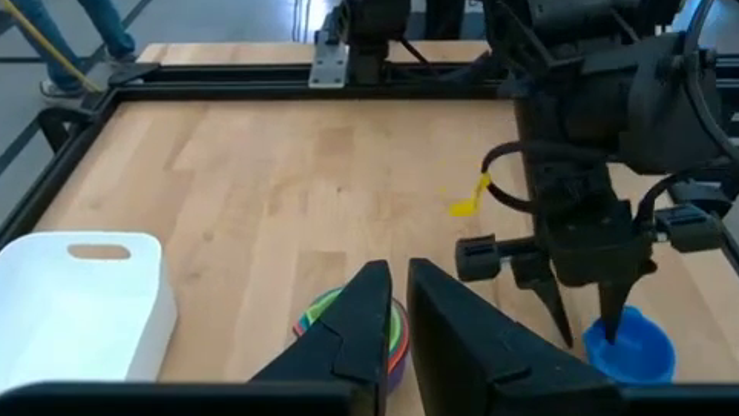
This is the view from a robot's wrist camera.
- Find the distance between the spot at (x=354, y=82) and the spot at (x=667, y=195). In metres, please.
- Approximately 0.409 metres.
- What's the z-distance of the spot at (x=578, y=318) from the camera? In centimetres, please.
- Approximately 43.6 centimetres.
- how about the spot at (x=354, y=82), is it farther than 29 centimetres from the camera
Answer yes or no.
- Yes.
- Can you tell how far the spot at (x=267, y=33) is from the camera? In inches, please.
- Around 104.4 inches.
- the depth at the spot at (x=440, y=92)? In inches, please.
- Looks like 27.1 inches.
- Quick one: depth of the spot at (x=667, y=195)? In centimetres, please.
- Somewhere near 54.8 centimetres.
